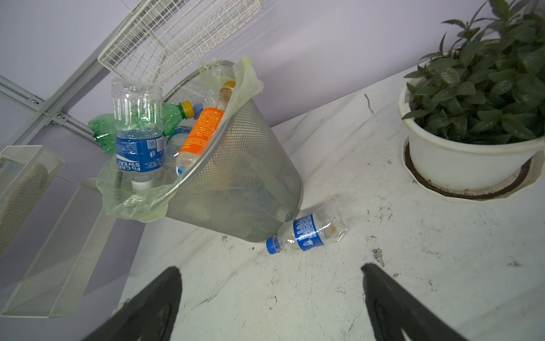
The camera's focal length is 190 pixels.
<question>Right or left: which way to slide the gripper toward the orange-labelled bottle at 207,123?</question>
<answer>left</answer>
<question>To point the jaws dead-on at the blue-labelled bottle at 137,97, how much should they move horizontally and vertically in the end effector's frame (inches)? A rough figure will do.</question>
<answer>left: 7in, up: 2in</answer>
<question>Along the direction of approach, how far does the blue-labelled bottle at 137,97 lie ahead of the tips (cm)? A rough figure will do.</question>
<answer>around 22cm</answer>
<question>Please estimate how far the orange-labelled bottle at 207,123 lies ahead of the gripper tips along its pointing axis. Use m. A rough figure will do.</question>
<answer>around 0.20m</answer>
